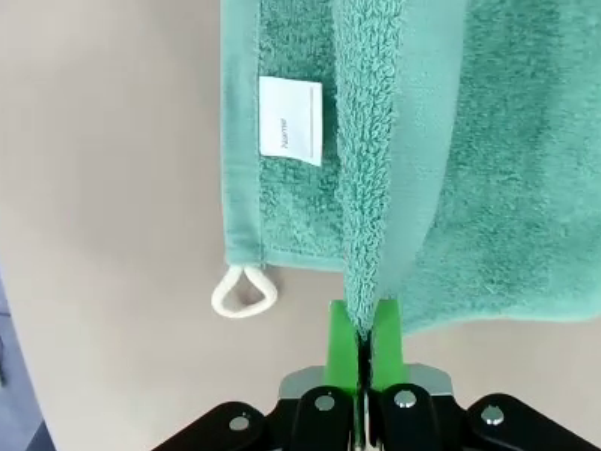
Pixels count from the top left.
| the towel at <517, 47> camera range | 17.7 cm |
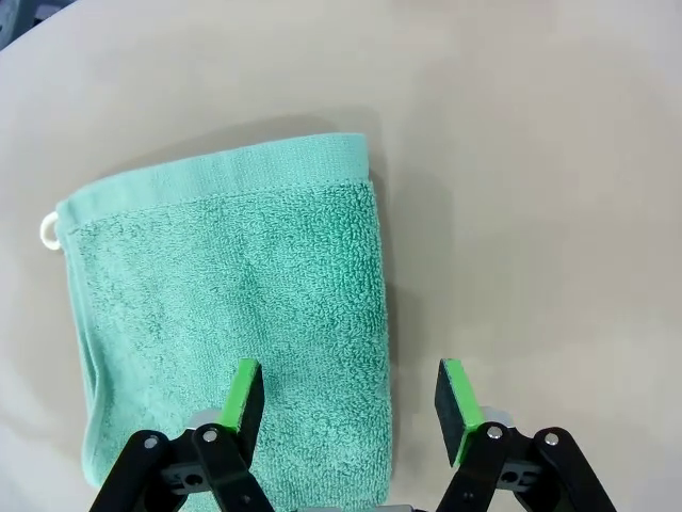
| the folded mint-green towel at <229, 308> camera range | 15.1 cm |
